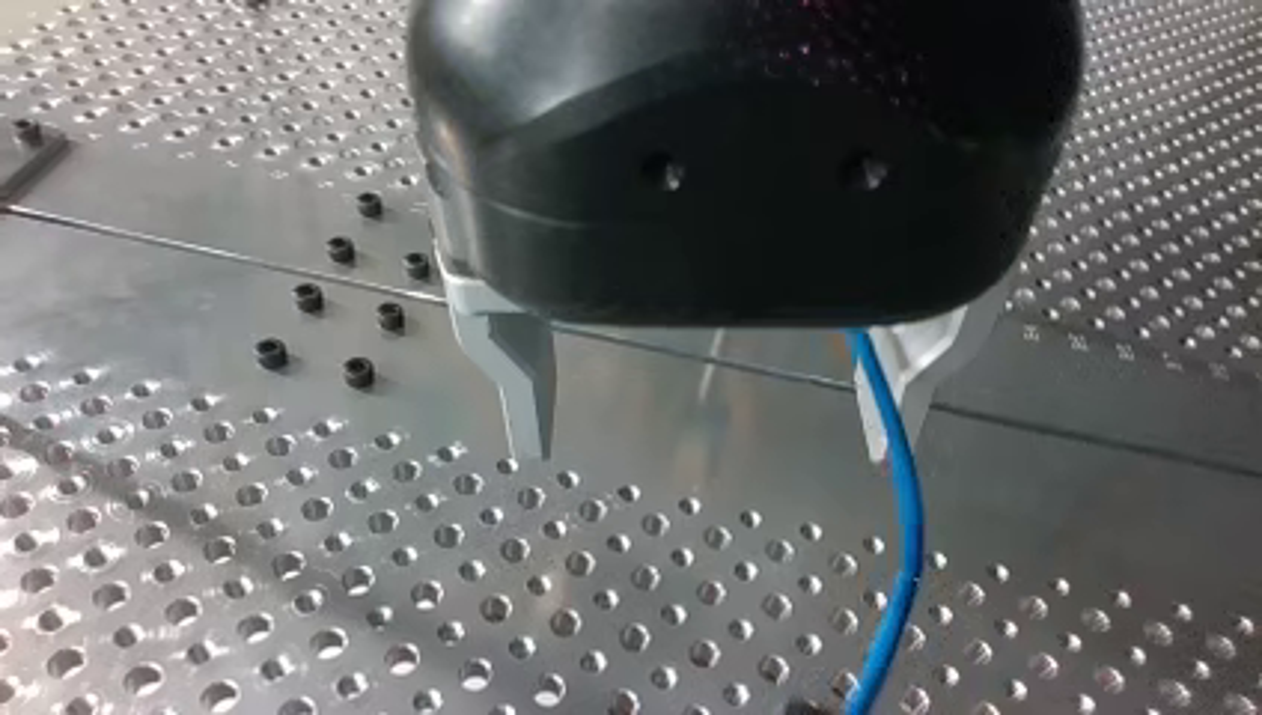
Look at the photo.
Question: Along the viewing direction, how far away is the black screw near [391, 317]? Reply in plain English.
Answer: The black screw near [391, 317] appears at a camera distance of 0.33 metres.

